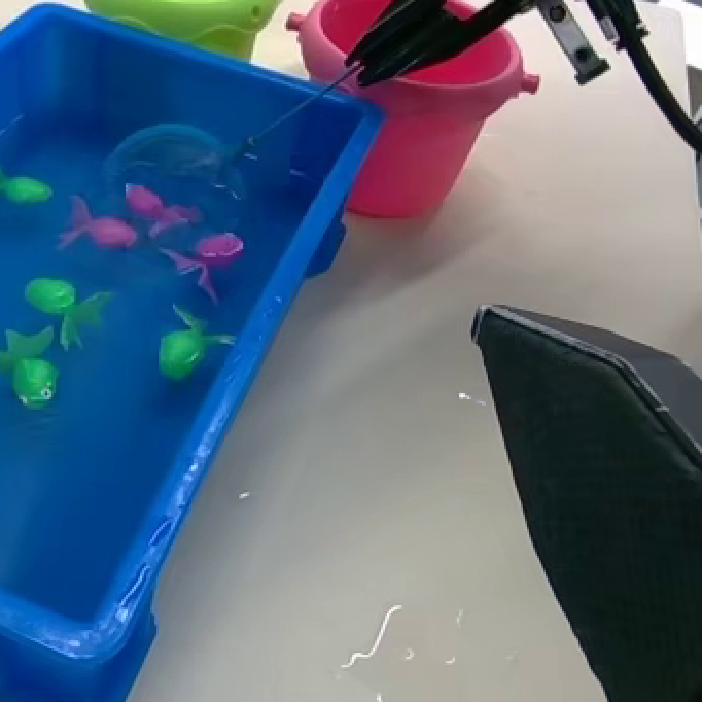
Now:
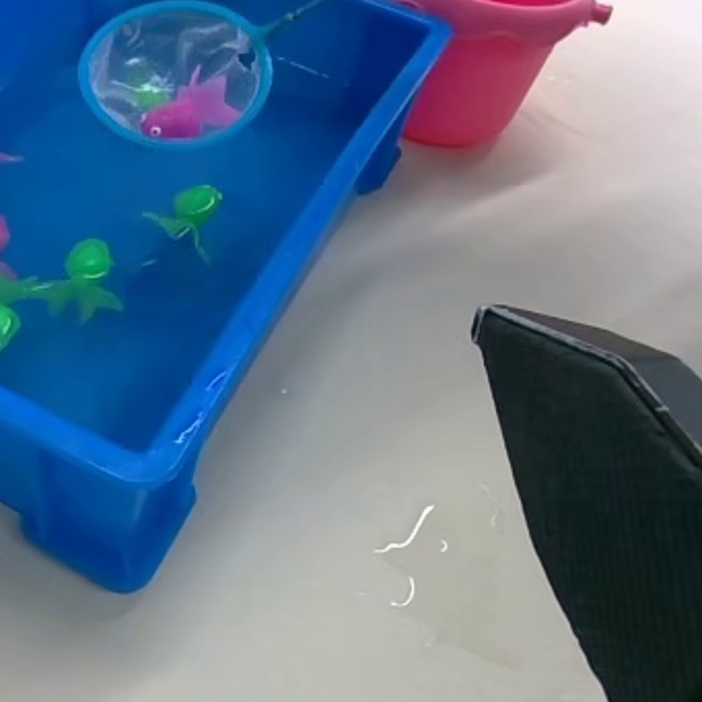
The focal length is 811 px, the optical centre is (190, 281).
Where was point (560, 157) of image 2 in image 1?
[503, 216]
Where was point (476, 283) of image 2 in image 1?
[432, 356]
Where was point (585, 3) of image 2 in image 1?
[514, 75]
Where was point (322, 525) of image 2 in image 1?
[286, 643]
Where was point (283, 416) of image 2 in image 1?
[241, 527]
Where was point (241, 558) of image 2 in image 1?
[206, 687]
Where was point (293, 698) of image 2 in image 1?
out of view
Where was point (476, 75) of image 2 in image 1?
[413, 151]
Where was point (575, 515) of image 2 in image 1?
on the gripper
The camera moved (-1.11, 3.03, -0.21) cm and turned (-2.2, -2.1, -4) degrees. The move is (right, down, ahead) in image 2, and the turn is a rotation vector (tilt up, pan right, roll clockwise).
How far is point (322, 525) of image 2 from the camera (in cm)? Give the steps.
Same point in image 1: (286, 643)
Lens distortion: small
Without the rotation = (286, 643) rotated by (2.2, 2.1, 4) degrees = (290, 615)
Parallax in y = 615 - 525 = 90 px
Pixels from centre = 615 - 281 = 334 px
Depth = (focal length × move down - pixels from centre × move ahead) / parallax = (811 × 3.03 - 334 × (-0.21)) / 90 = (2457.33 - (-70.14)) / 90 = 2527.47 / 90 = 28.1 cm
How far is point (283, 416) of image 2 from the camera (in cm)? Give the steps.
Same point in image 1: (241, 527)
Lens distortion: small
Without the rotation = (241, 527) rotated by (2.2, 2.1, 4) degrees = (254, 498)
Parallax in y = 498 - 416 = 82 px
Pixels from centre = 498 - 281 = 217 px
Depth = (focal length × move down - pixels from centre × move ahead) / parallax = (811 × 3.03 - 217 × (-0.21)) / 82 = (2457.33 - (-45.57)) / 82 = 2502.9 / 82 = 30.5 cm
